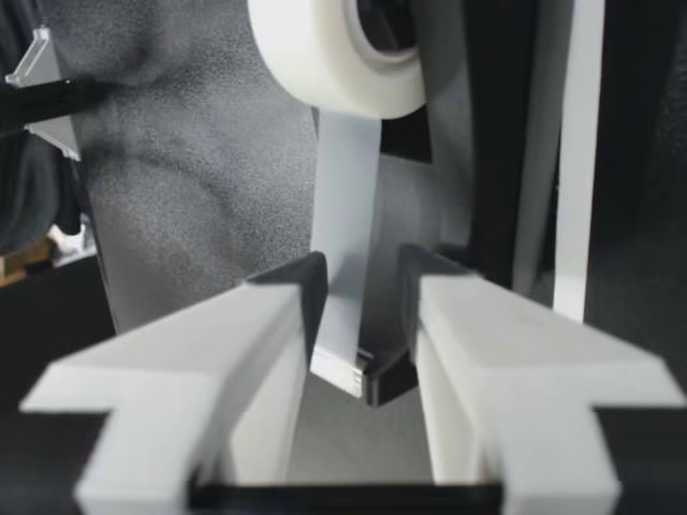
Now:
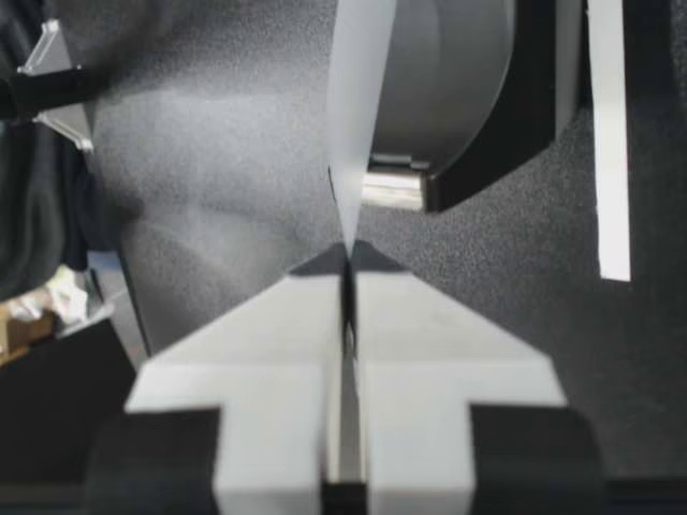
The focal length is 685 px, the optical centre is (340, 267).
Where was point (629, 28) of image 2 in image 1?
[595, 215]
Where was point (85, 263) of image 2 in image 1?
[78, 221]
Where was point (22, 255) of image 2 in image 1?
[14, 215]
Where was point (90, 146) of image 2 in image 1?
[76, 156]
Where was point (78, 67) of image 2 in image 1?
[68, 81]
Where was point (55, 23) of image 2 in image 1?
[46, 31]
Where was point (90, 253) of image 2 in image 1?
[83, 215]
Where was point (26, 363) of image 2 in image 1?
[21, 287]
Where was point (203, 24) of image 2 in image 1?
[189, 78]
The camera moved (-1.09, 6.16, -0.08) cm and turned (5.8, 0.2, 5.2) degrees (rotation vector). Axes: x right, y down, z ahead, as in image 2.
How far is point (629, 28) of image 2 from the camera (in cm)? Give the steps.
In image 1: (595, 215)
Lens distortion: small
Corrected for the turn = (595, 215) rotated by (-5.8, -0.2, -5.2) degrees = (589, 262)
Disparity in y = 262 - 28 = 234 px
Pixels from centre = 262 - 267 = -5 px
Depth = (focal length × move down - pixels from centre × move ahead) / disparity = (685 × 6.16 - (-5) × (-0.08)) / 234 = (4219.6 - 0.4) / 234 = 4219.2 / 234 = 18.0 cm
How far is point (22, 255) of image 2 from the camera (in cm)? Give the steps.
In image 1: (14, 215)
Lens distortion: small
Corrected for the turn = (14, 215) rotated by (-5.8, -0.2, -5.2) degrees = (11, 314)
Disparity in y = 314 - 255 = 59 px
Pixels from centre = 314 - 267 = 47 px
Depth = (focal length × move down - pixels from centre × move ahead) / disparity = (685 × 6.16 - 47 × (-0.08)) / 59 = (4219.6 - (-3.76)) / 59 = 4223.36 / 59 = 71.6 cm
